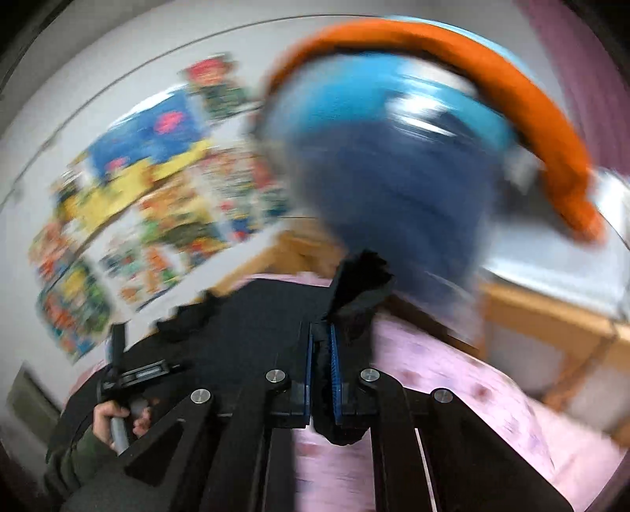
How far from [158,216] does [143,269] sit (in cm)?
21.2

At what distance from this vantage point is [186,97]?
0.699m

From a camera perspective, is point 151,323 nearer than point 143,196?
No

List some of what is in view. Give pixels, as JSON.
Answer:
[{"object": "bed", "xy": [453, 386]}]

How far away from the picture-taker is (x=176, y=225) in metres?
0.797

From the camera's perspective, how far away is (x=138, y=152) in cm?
67.1

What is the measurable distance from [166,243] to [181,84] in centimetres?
66.9

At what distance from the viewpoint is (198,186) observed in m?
0.806

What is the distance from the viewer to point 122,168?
656 mm

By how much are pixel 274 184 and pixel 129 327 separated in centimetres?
85.2

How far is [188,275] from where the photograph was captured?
2.780 ft

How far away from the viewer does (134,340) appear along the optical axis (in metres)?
0.779

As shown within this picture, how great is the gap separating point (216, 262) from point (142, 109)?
0.738m

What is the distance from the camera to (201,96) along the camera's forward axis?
0.723m

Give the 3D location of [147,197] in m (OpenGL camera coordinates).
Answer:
(-0.638, 0.254, -0.728)

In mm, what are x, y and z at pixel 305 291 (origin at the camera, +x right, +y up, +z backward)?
(-23, -53, -501)

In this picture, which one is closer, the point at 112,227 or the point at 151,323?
the point at 112,227
